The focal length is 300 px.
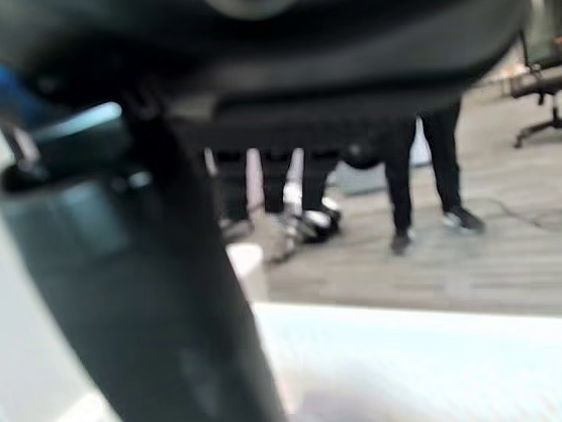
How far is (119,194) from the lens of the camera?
0.062 m

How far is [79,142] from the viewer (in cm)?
5.9

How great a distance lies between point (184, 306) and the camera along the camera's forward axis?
7.3 cm

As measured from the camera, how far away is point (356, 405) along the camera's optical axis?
26.6 cm

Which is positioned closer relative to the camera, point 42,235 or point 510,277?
point 42,235

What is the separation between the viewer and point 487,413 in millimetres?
205

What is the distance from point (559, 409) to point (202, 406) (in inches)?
8.55

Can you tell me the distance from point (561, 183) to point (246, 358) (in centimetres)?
203.5

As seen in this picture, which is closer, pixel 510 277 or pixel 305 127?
pixel 305 127

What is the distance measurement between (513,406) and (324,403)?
15.1cm

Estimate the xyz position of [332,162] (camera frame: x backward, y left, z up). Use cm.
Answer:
(-10.3, -1.7, 1.6)

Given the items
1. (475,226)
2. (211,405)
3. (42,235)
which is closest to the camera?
(42,235)

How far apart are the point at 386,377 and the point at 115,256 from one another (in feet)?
0.808

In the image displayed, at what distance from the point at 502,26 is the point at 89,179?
78 millimetres

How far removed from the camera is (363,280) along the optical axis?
4.278ft

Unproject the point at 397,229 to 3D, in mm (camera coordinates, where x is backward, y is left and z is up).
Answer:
(-1512, -571, -90)

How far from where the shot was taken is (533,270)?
1.046 metres

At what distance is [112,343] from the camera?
71mm

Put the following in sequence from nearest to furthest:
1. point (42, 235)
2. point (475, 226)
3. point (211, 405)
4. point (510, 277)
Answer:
point (42, 235) → point (211, 405) → point (510, 277) → point (475, 226)

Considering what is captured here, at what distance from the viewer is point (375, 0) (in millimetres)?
44

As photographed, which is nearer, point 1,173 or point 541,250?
point 1,173

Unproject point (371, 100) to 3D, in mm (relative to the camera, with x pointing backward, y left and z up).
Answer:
(-60, -17, 21)

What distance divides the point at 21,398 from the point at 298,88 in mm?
365
